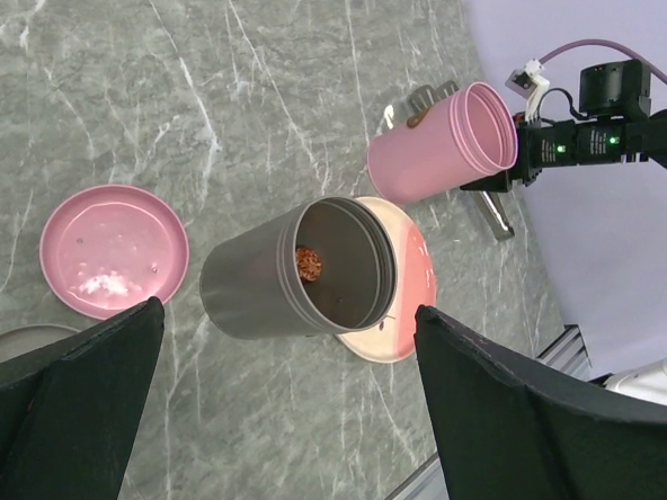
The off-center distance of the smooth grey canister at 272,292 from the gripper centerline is 2.0 centimetres left.
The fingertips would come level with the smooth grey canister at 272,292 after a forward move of 10.9 centimetres.
